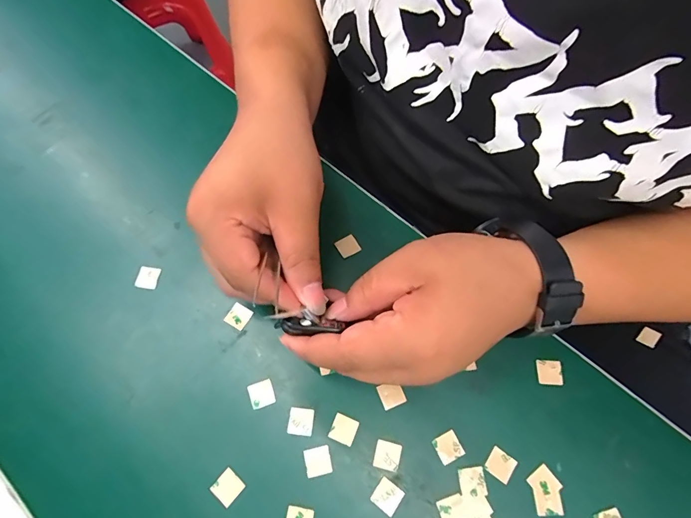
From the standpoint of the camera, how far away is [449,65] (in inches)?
9.52

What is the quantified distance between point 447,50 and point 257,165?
13.4cm

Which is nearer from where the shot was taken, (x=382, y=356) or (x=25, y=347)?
(x=382, y=356)

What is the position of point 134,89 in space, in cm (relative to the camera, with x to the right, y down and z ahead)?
(-19.7, -15.9, 36.4)

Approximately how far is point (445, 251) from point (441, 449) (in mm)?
126

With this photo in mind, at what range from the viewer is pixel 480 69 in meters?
0.23

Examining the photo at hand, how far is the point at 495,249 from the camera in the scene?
216 mm

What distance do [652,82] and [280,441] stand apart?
0.911 ft

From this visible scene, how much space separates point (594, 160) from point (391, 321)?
5.93 inches

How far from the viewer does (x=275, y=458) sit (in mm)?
241

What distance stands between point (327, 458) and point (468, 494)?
86 millimetres

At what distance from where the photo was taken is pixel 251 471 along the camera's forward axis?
0.781ft

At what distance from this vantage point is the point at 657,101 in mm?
188

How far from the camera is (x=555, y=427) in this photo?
0.816 feet

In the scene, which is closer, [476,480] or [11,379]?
[476,480]

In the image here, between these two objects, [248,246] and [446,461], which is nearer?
[248,246]

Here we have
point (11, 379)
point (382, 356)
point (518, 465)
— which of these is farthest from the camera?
point (11, 379)

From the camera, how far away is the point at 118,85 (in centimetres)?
36.7

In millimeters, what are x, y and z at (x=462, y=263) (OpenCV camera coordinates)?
(62, 2, 206)

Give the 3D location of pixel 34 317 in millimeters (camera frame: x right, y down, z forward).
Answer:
(-227, 42, 283)

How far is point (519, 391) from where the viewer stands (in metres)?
0.26

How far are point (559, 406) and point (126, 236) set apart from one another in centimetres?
33.3

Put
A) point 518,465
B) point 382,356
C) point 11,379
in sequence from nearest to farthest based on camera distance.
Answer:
point 382,356 → point 518,465 → point 11,379
